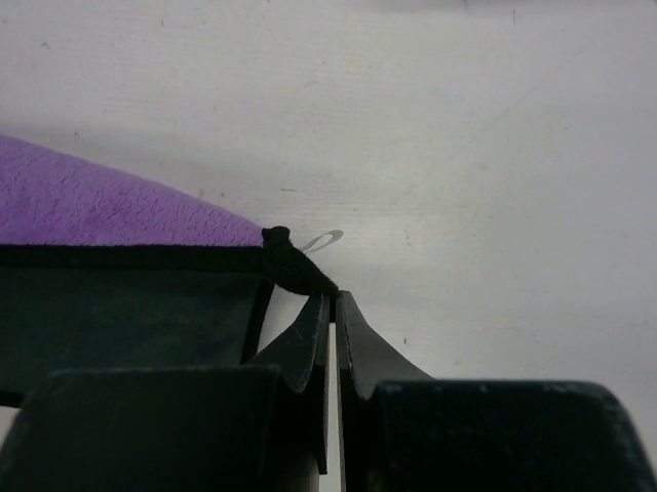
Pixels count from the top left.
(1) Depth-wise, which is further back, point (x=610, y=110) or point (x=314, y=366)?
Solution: Point (x=610, y=110)
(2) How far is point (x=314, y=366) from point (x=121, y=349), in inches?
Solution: About 10.3 inches
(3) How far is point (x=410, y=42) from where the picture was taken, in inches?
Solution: About 12.2 inches
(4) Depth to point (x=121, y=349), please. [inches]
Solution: About 11.4 inches
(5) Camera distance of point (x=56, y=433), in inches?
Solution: About 1.2 inches
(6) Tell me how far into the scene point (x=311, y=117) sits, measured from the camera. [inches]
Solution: About 11.9 inches
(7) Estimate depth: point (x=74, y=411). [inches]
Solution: About 1.3 inches
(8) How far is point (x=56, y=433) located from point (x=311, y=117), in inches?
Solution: About 11.6 inches
